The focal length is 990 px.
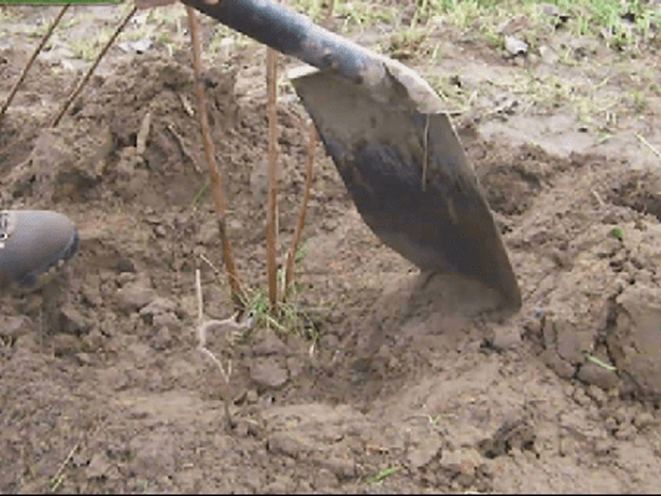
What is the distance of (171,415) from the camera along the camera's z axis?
1.94 metres

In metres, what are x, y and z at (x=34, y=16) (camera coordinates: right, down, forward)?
(-1.29, -1.01, 4.27)

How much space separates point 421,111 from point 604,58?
6.56 ft

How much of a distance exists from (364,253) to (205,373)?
62 cm

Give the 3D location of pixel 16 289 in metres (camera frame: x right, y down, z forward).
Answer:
(-0.73, 0.10, 2.30)

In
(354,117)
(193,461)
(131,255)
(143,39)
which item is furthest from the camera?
(143,39)

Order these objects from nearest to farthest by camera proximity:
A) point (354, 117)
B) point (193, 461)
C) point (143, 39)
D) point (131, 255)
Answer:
point (193, 461)
point (354, 117)
point (131, 255)
point (143, 39)

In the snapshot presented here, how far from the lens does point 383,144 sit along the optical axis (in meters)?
2.17

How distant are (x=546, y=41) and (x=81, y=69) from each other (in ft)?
5.85

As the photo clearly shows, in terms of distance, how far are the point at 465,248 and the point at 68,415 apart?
3.03ft

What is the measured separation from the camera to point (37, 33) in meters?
4.05

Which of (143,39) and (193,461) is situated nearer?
(193,461)

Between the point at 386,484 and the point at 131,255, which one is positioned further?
the point at 131,255

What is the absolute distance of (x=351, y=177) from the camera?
2.26 metres

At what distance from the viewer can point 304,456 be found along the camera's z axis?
1.84 meters

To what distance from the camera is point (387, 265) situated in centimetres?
254

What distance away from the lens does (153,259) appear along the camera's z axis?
2574 millimetres

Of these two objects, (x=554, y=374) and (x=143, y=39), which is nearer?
(x=554, y=374)

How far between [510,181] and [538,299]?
2.15 ft

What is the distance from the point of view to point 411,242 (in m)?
2.31

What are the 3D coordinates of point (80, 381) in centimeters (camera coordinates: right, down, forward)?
(-53, 28, 207)

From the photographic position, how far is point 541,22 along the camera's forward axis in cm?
397

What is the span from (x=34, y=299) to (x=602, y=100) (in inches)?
83.1
